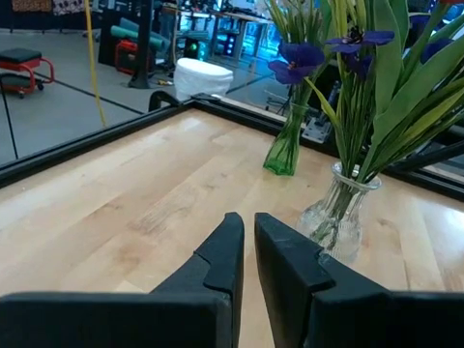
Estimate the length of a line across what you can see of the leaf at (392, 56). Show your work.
Real size: about 1.6 cm
Edges: (376, 56), (401, 56)
Size in the image = 401 - 376 = 25 px
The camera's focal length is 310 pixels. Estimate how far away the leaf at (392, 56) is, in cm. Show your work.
Distance from the camera = focal length * real size / size in the image = 310 * 1.6 / 25 = 19.8 cm
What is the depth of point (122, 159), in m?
0.510
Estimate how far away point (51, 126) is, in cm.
247.4
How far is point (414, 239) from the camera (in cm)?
48.4
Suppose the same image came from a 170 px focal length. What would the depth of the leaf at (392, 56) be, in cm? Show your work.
Distance from the camera = focal length * real size / size in the image = 170 * 1.6 / 25 = 10.9 cm
